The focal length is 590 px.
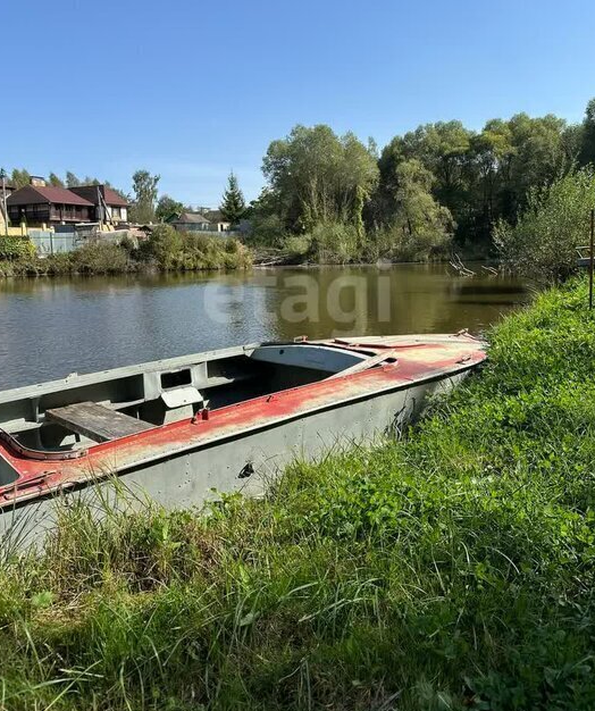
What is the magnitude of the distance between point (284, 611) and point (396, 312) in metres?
21.6

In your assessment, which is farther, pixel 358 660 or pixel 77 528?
pixel 77 528

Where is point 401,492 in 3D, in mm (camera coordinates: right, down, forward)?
(685, 901, 3919)

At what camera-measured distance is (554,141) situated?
50.9 m

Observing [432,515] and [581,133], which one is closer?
[432,515]

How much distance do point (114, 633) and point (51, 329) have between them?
19196mm

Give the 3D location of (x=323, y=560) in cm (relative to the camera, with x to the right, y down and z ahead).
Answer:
(14, 110, 321)

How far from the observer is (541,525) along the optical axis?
3.36 meters

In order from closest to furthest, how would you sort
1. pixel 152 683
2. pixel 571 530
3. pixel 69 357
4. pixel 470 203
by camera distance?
pixel 152 683 → pixel 571 530 → pixel 69 357 → pixel 470 203

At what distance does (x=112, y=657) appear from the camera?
2.53 metres

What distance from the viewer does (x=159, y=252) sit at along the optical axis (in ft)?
153

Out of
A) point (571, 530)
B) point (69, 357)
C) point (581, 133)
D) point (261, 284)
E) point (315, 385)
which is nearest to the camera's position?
point (571, 530)

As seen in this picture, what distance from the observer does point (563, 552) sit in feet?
10.2

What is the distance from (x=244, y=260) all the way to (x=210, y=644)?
4875cm

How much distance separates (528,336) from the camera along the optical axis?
25.9ft

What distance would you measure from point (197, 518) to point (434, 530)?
5.01 feet

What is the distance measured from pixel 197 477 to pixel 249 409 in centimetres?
107

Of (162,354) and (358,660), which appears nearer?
(358,660)

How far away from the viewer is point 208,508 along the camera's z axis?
4722 millimetres

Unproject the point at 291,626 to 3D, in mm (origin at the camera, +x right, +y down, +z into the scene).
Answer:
(-29, 1244, 2745)

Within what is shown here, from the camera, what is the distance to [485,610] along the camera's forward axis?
107 inches

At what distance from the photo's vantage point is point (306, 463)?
497 cm

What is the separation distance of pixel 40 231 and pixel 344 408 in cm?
4925
